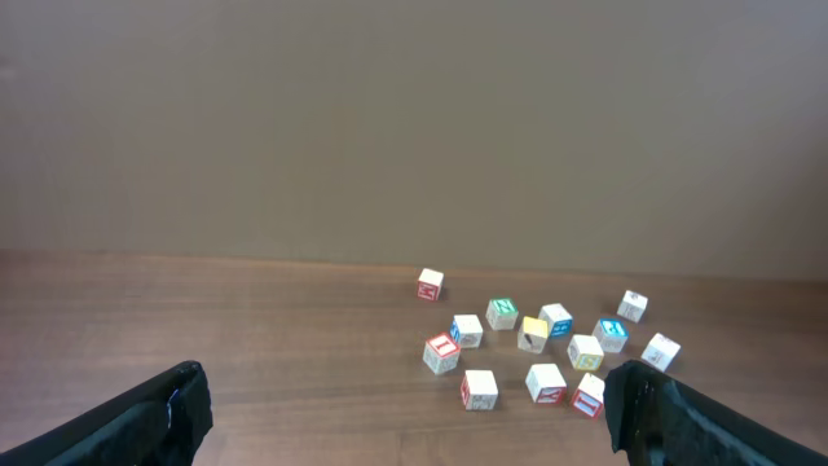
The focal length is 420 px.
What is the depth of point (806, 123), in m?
0.60
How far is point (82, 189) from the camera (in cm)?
54.5
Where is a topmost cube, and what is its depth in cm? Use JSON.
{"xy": [430, 284], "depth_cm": 58.0}
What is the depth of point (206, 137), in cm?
52.5
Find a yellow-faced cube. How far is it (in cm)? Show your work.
Position in the image: (533, 334)
Edges: (528, 350), (538, 319)
Apparent size = √((538 - 528)² + (350 - 319)²) = 33 px
Real size ≈ 4.1 cm
Distance from the camera = focal length · real size / apparent size = 420 · 4.1 / 33 = 52.2 cm
